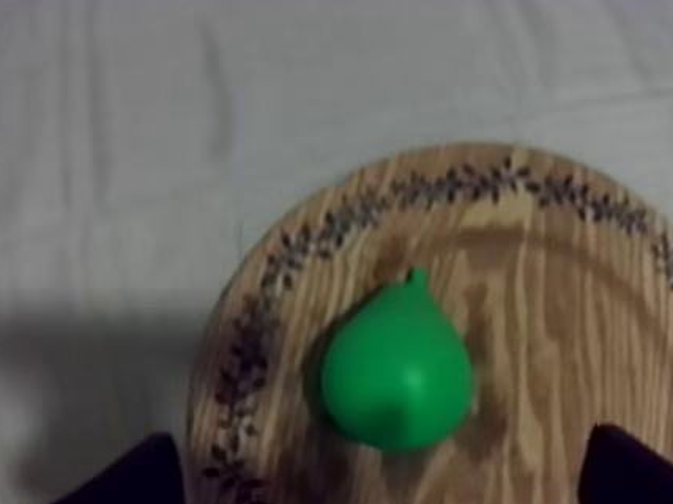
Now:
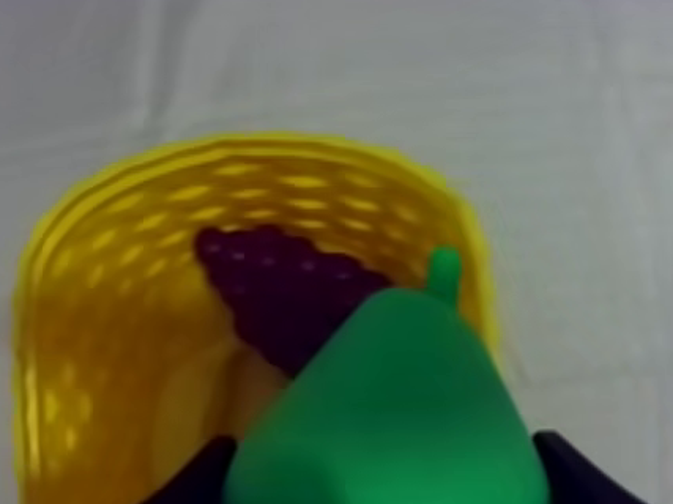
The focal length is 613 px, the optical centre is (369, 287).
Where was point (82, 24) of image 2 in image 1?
out of view
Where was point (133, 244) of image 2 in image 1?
out of view
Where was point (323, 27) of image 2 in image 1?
out of view
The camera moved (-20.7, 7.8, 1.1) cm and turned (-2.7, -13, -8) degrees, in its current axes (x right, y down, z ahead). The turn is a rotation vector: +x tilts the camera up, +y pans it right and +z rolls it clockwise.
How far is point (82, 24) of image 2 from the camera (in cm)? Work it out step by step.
In image 1: out of view, so can't triangulate
Estimated depth: about 38.0 cm
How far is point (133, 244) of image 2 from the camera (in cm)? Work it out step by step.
In image 1: out of view, so can't triangulate
Estimated depth: about 28.6 cm
